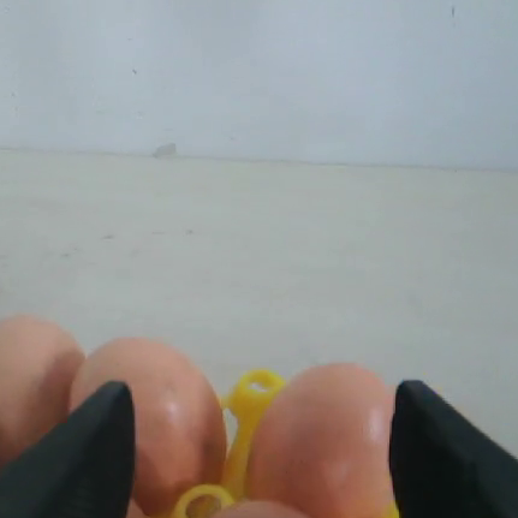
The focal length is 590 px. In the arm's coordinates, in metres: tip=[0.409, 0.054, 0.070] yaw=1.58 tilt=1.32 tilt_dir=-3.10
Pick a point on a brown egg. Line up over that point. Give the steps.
Brown egg: pixel (179, 420)
Spot straight below the gripper: (276, 495)
Error right in the image ≈ -0.028 m
Error up in the image ≈ 0.031 m
Image right, in the arm's axes = (cos(yaw), sin(yaw)) = (cos(1.58), sin(1.58)) = (-0.009, 1.000)
Image up, in the arm's axes = (-sin(yaw), cos(yaw)) = (-1.000, -0.009)
Move = error right × image right + error up × image up = -0.028 × (-0.009, 1.000) + 0.031 × (-1.000, -0.009) = (-0.031, -0.028) m
Target = tip + move = (0.409, 0.054) + (-0.031, -0.028) = (0.378, 0.026) m
Distance to move = √((-0.031)² + (-0.028)²) = 0.042 m
Already lined up (within 0.02 m)? 0.042 ≥ 0.02, so no
